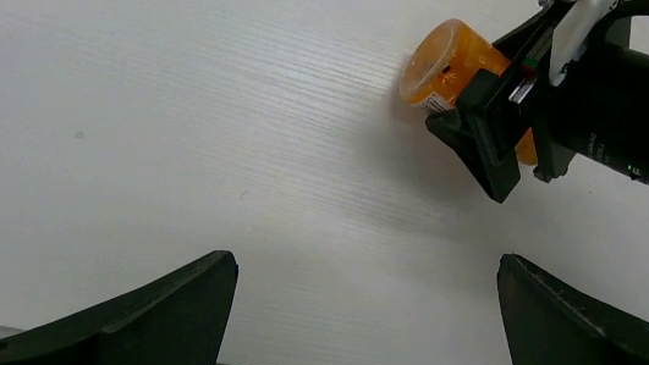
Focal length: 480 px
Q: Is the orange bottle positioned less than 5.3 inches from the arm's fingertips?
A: no
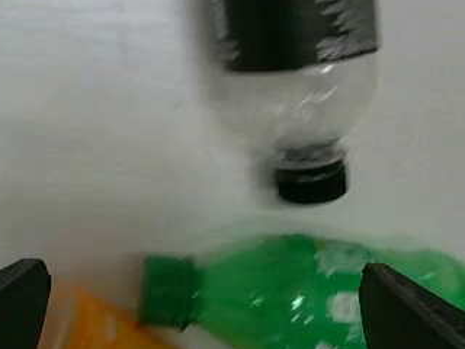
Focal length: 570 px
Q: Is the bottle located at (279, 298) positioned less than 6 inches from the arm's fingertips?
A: yes
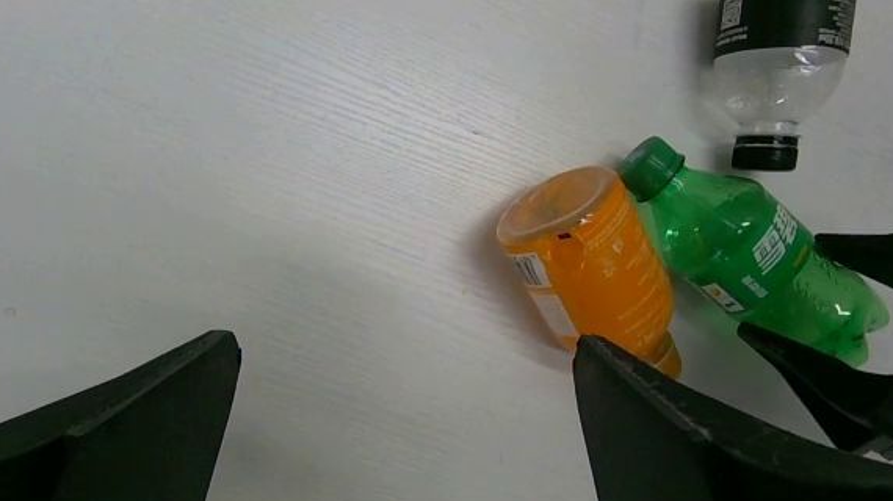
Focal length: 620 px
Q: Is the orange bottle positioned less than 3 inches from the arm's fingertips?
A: no
